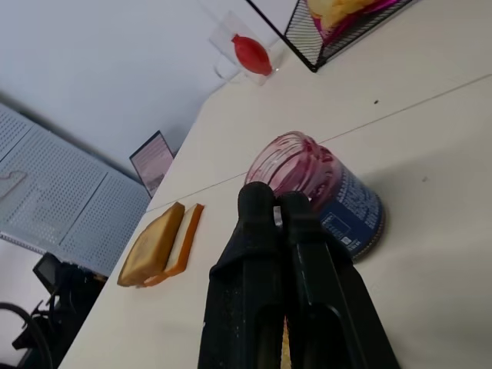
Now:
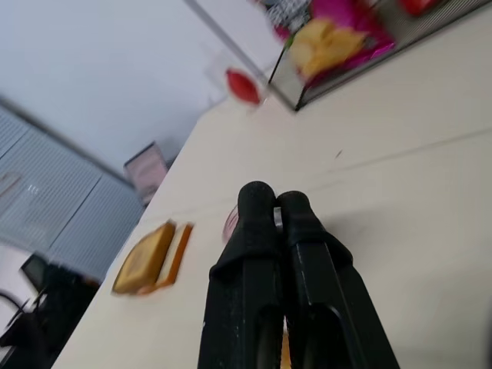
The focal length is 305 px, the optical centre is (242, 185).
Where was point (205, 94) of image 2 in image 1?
[210, 73]
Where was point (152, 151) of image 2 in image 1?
[157, 141]
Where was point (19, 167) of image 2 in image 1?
[24, 164]
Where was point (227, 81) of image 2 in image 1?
[235, 52]
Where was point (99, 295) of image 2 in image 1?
[105, 290]
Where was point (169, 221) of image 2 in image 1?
[176, 205]
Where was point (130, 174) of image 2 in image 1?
[135, 166]
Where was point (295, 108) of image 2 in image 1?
[313, 69]
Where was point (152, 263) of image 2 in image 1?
[159, 249]
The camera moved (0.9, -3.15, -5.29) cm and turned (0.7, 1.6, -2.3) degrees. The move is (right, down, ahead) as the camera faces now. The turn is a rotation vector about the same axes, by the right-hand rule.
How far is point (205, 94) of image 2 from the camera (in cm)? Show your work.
In image 1: (210, 73)
Lens distortion: small
Corrected for the turn = (210, 73) rotated by (-0.7, -1.6, 2.3) degrees = (206, 76)
Shift in y = 76 − 94 = -18 px
Pixels from centre = 76 − 185 = -109 px
Depth = (focal length × move down − pixels from centre × move ahead) / shift = (305 × (-3.15) − (-109) × (-5.29)) / (-18) = (-960.75 − 576.61) / (-18) = -1537.36 / (-18) = 85.4 cm
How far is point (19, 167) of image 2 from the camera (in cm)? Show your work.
In image 1: (24, 164)
Lens distortion: small
Corrected for the turn = (24, 164) rotated by (-0.7, -1.6, 2.3) degrees = (12, 158)
Shift in y = 158 − 167 = -9 px, too small to triangulate
Depth ≈ 129.4 cm
